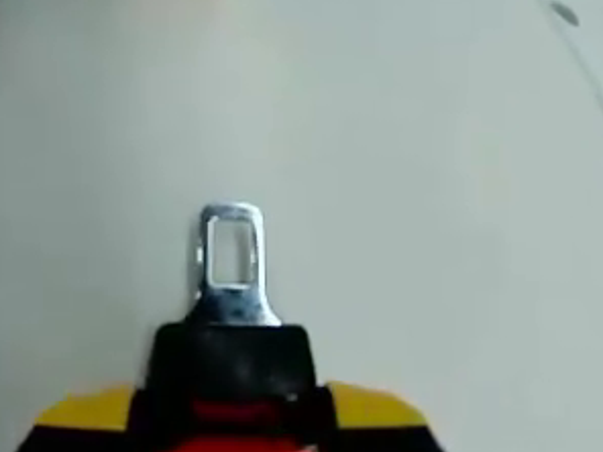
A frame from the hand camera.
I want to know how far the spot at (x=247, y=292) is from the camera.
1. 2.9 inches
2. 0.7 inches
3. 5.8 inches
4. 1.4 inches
3. 5.8 inches

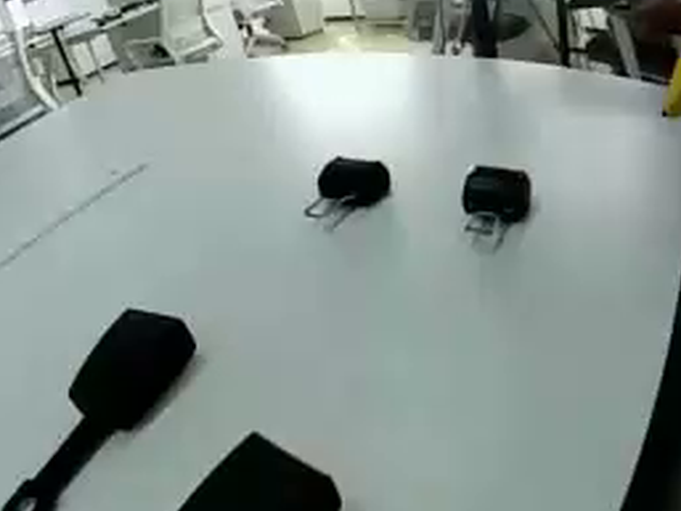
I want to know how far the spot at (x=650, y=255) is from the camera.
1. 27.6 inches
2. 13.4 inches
2. 13.4 inches

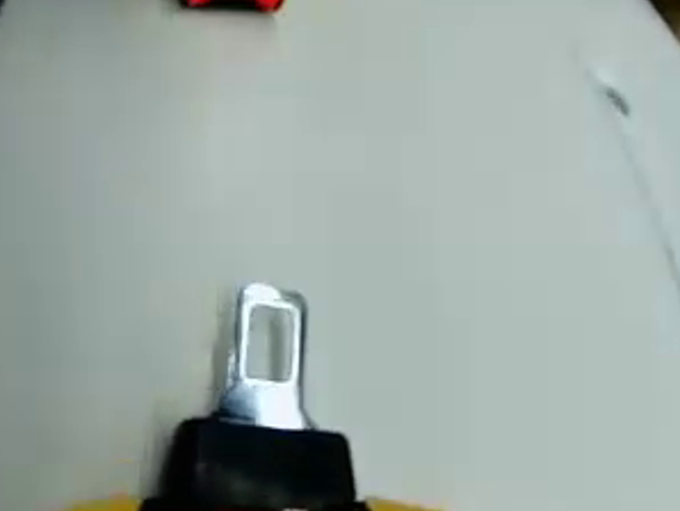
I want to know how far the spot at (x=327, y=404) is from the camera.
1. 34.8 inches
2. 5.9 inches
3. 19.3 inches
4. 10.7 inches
2. 5.9 inches

